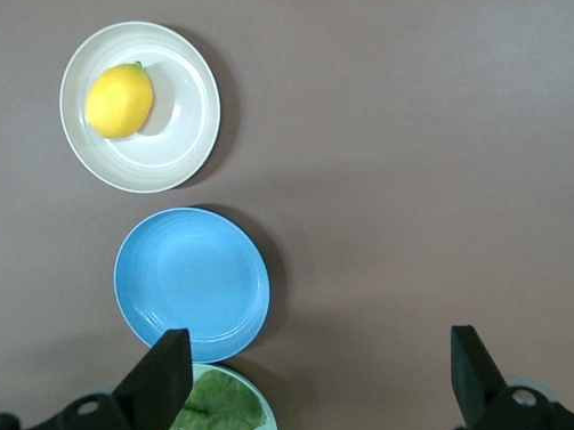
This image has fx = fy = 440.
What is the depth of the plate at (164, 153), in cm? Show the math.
True span ~ 19.7 cm
Edges: (139, 22), (139, 192)
Span in the image = 192 - 22 = 170 px
Depth = focal length * true span / span in the image = 440 * 19.7 / 170 = 51.0 cm
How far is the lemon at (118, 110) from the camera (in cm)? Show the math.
True span ~ 7.9 cm
Edges: (118, 65), (118, 137)
Span in the image = 137 - 65 = 72 px
Depth = focal length * true span / span in the image = 440 * 7.9 / 72 = 48.3 cm
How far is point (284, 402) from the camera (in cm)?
56.6
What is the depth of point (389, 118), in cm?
50.4
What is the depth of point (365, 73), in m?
0.501
